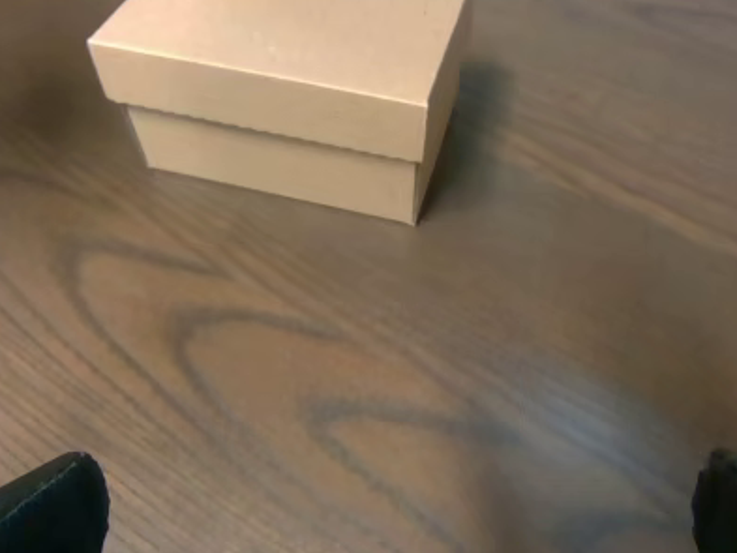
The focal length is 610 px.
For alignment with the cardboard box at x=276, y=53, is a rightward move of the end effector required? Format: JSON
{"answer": false}

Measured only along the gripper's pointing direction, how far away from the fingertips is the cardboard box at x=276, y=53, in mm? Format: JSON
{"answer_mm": 279}

